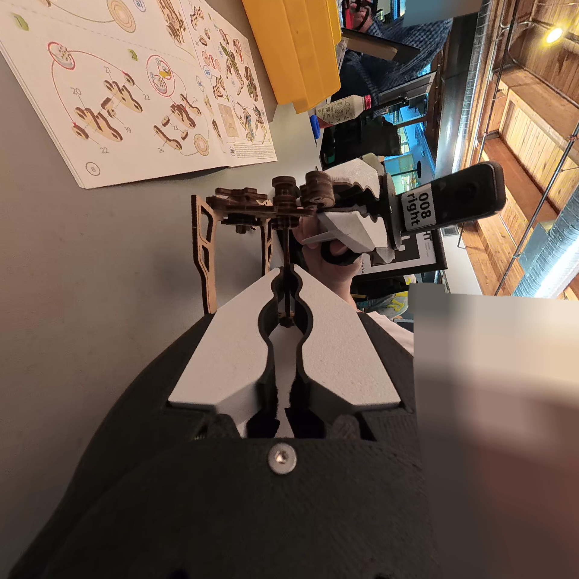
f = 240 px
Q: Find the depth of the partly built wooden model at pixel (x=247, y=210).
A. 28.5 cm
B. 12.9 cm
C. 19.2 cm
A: B
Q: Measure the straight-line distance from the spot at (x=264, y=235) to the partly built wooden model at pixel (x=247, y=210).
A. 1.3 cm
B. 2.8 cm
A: B
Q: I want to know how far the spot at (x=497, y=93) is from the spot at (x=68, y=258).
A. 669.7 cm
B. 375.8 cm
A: A
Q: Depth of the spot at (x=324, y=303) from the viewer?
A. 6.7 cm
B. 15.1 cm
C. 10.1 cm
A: C
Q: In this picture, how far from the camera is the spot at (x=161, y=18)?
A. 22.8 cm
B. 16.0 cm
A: B
